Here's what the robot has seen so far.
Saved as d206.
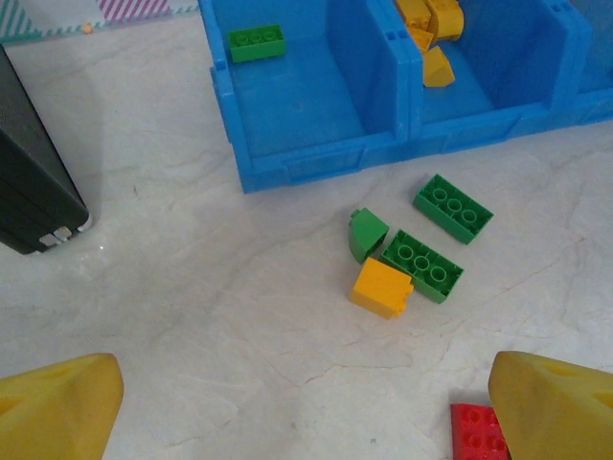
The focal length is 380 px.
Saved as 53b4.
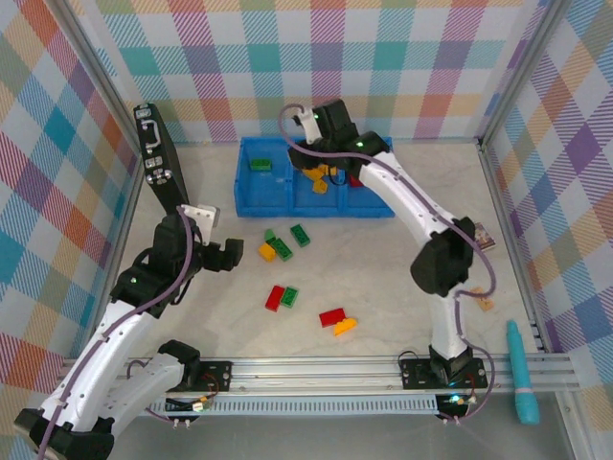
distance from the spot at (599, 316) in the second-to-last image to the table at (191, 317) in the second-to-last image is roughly 0.35 m
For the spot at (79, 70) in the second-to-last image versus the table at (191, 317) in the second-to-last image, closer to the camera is the table at (191, 317) in the second-to-last image.
